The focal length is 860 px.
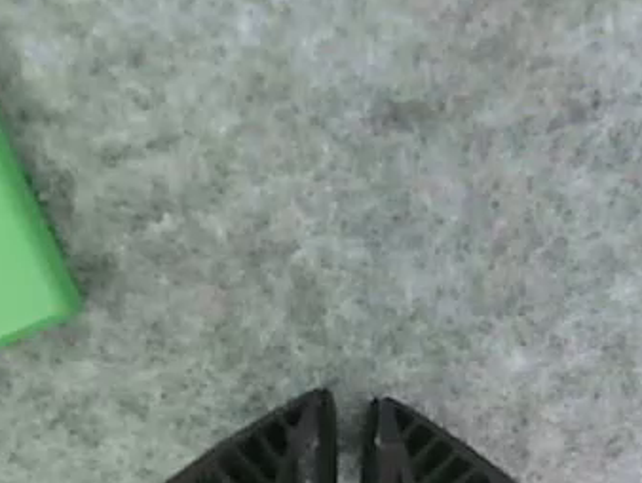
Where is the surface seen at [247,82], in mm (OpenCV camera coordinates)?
(-10, -21, 117)

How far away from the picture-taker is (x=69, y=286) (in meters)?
0.110

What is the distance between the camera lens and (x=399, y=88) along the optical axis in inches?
4.62

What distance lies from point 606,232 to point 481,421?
0.032 m

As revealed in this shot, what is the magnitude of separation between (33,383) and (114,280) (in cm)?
1.8

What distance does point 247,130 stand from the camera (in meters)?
0.117

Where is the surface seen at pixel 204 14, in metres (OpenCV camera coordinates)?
(-0.015, -0.030, 0.116)

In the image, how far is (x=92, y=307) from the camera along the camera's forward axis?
0.118 meters

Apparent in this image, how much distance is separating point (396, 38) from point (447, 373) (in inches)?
1.84

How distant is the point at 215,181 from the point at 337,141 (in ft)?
0.057

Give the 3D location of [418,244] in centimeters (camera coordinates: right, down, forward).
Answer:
(1.4, 0.0, 11.9)

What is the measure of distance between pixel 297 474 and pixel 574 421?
4.4 cm

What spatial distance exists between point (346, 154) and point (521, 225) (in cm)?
2.6

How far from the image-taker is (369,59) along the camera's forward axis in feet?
0.384

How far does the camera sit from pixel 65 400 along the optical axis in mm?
119

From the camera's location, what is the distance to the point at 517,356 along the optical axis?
12.1 centimetres

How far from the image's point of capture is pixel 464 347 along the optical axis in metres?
0.121

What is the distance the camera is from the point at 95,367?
11.9 cm
